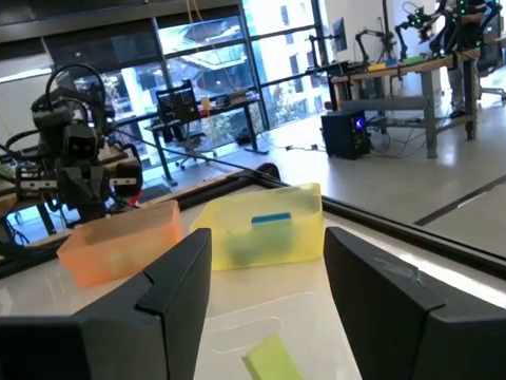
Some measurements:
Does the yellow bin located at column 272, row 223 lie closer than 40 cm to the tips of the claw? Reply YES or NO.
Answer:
YES
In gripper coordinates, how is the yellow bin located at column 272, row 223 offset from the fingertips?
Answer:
right: 2.6 cm, then down: 14.3 cm, then forward: 30.7 cm
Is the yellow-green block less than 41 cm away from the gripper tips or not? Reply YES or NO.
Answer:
YES
